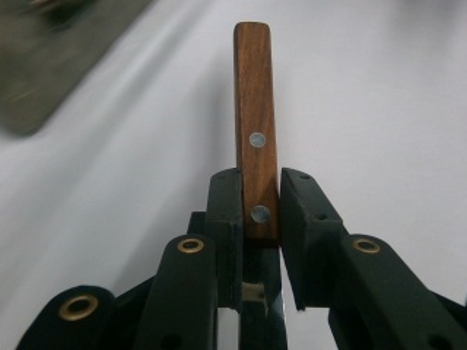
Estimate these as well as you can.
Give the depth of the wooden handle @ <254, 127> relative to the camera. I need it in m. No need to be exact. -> Approximately 0.10 m.
